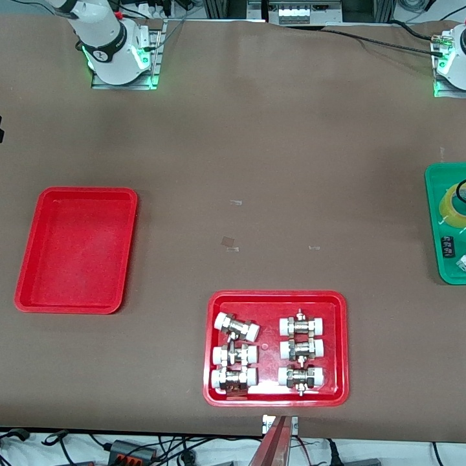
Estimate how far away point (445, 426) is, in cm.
96.7
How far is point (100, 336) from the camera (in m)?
1.030
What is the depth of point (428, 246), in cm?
110.2
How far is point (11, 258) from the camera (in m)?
1.095
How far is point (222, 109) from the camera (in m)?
1.242
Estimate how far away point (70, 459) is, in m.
0.951
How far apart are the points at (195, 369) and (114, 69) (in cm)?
87.5
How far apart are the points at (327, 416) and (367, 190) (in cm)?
58.4
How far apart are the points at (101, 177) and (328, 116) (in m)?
0.663
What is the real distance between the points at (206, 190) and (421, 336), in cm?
67.4
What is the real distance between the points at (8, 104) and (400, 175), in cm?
116.6
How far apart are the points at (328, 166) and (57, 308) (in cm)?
78.5
